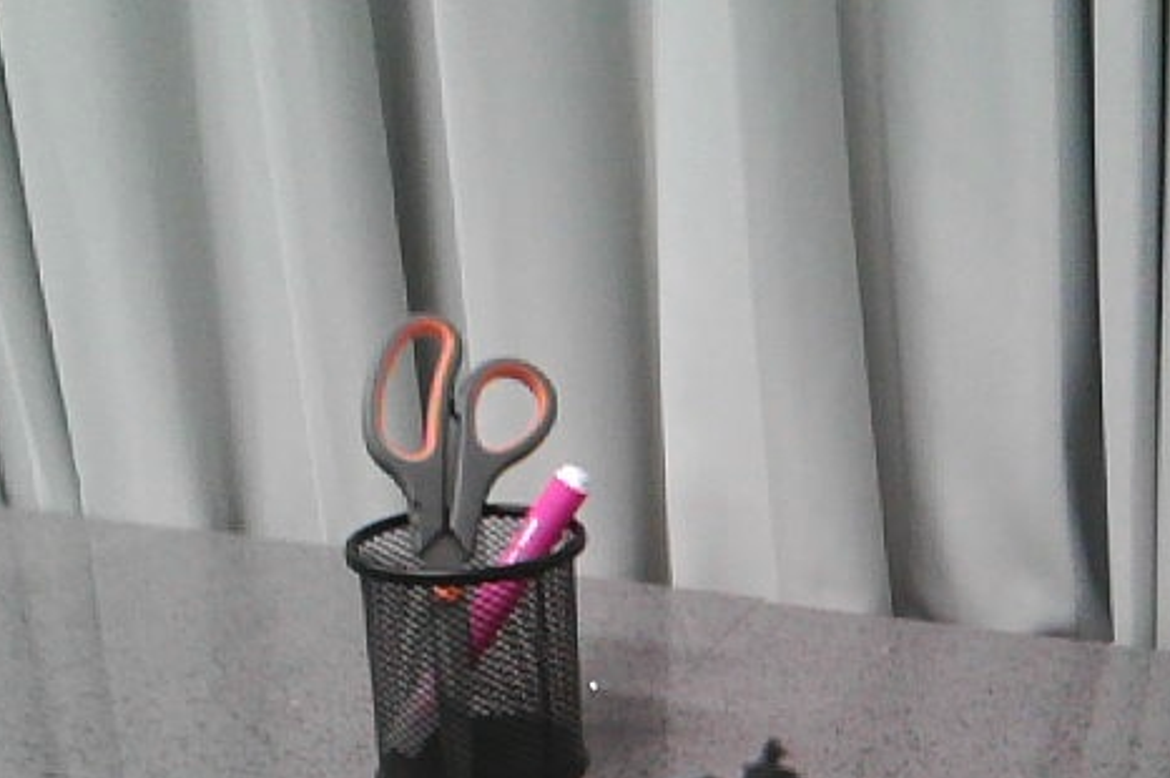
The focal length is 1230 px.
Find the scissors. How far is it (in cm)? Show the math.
Position in the image: (445, 473)
Endpoints: (365, 395), (497, 476)
Size in the image = sqrt((497 - 365)**2 + (476 - 395)**2) = 155 px
True size ~ 6.2 cm
Distance = focal length * true size / size in the image = 1230 * 6.2 / 155 = 49.2 cm
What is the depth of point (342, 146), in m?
0.691
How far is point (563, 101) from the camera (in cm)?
66.2
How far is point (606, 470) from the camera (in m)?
0.716
